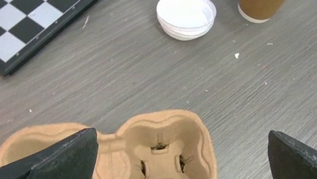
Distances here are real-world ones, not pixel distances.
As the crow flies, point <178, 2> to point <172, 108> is 0.18 metres.
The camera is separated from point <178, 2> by 0.47 metres.
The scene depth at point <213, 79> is 0.43 metres.
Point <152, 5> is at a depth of 0.49 metres.
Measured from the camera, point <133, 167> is 0.30 metres away.
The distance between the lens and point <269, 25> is 0.49 metres.
